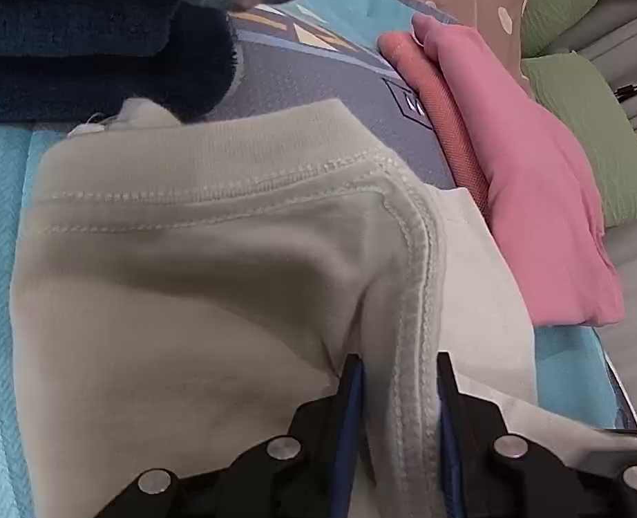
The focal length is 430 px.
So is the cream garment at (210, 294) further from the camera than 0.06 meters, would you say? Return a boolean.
true

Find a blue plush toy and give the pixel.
not in view

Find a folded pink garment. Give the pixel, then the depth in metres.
(528, 197), 0.255 meters

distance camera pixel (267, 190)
around 0.117 meters

